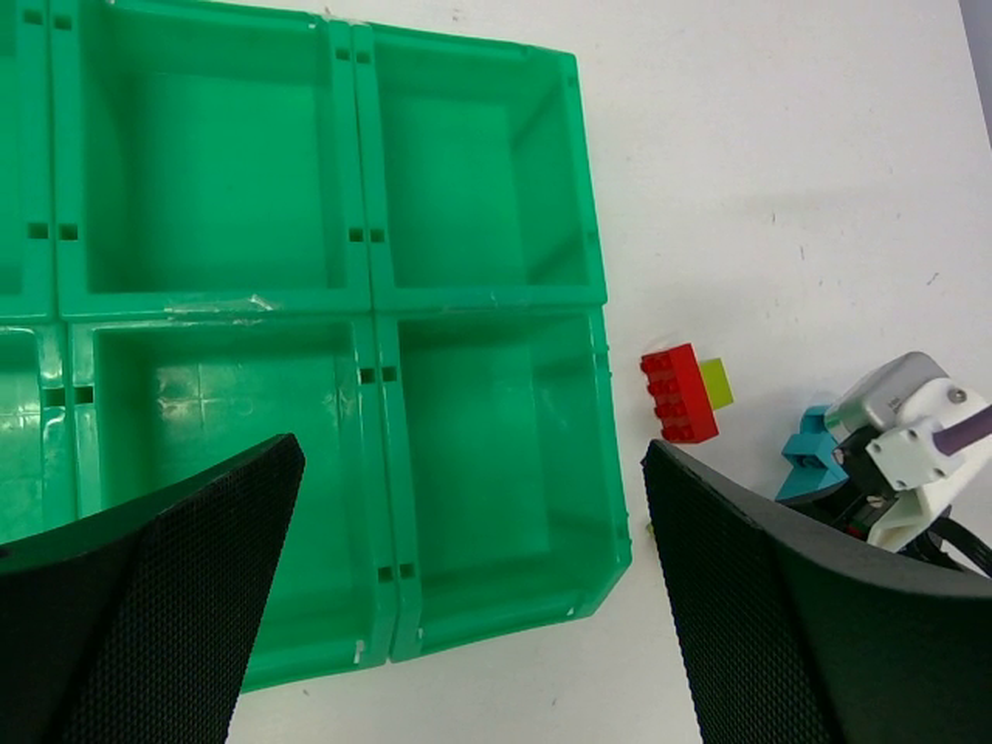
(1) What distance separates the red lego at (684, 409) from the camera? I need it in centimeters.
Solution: 39.0 centimeters
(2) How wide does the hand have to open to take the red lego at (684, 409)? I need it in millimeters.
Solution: 34 millimeters
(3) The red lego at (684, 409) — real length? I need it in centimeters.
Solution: 6.2 centimeters
